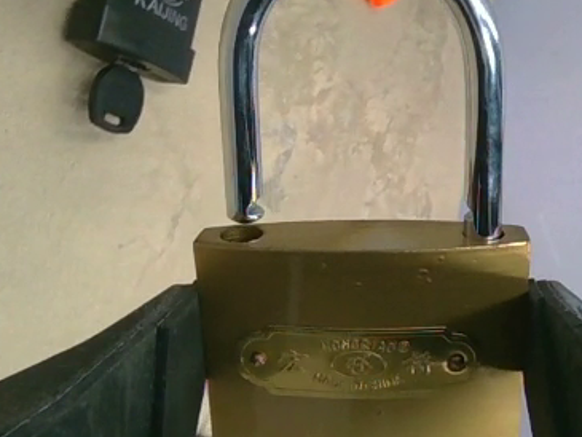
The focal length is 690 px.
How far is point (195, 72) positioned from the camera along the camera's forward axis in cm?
36.5

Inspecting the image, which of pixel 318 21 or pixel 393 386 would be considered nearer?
pixel 393 386

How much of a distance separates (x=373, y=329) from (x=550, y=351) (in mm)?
34

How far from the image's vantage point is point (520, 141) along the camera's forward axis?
0.731 m

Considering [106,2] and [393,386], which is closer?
[393,386]

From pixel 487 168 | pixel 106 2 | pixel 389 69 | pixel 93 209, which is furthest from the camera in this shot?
pixel 389 69

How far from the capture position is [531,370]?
0.138 metres

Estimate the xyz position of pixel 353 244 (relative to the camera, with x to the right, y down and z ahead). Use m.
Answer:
(0.013, 0.005, 0.136)

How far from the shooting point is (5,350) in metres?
0.313

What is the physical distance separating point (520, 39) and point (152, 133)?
51.6cm

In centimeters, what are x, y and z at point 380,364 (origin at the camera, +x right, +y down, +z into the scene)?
(1.8, 2.9, 13.8)

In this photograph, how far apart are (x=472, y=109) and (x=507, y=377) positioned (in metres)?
0.056

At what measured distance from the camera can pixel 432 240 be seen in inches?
5.29

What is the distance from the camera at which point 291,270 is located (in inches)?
5.32

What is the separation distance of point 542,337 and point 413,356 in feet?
0.085

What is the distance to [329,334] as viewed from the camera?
0.138 meters

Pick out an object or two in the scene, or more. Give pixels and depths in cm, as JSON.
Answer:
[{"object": "black padlock", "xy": [133, 7], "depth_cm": 29.1}, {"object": "brass padlock", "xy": [359, 405], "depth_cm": 14.1}]

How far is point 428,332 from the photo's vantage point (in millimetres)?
135
